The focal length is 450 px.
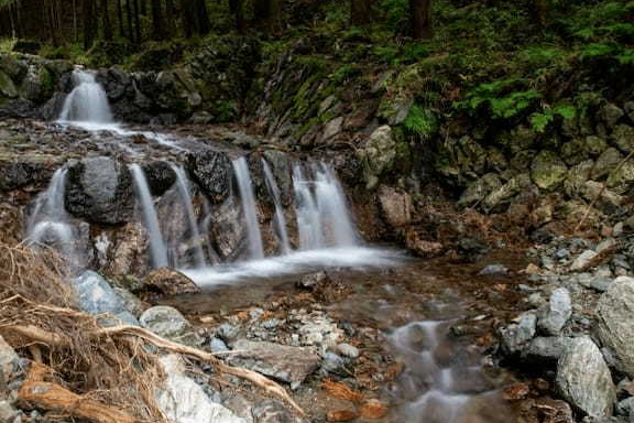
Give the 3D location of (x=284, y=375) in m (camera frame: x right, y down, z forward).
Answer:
(-0.31, 1.57, 4.33)

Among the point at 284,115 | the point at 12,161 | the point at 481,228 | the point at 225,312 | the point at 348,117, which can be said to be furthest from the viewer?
the point at 284,115

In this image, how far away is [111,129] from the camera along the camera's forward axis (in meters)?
12.5

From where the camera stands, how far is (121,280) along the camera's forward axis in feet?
21.5

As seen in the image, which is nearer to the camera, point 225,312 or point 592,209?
point 225,312

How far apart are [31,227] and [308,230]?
16.4 feet

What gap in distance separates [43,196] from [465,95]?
8635 mm

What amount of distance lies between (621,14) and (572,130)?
10.6 feet

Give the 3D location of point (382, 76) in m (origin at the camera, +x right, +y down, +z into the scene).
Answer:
(1.63, -3.35, 11.27)

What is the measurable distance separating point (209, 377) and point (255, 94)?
41.8ft

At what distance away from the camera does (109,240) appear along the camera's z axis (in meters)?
7.43

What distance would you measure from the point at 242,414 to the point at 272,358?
940 millimetres

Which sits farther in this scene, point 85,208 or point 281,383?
point 85,208

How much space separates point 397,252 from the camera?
29.9 feet

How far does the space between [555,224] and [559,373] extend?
512 centimetres

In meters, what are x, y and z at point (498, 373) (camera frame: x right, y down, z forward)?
(1.85, 1.66, 4.64)

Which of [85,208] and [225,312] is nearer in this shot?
[225,312]

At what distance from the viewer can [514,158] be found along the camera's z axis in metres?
9.55

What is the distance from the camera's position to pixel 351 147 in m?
10.5

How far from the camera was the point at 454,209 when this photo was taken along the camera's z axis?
9960 mm

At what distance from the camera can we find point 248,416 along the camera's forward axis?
3.60 meters

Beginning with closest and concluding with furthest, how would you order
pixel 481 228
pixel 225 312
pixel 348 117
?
pixel 225 312, pixel 481 228, pixel 348 117

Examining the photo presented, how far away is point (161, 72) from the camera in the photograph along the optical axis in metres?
15.0
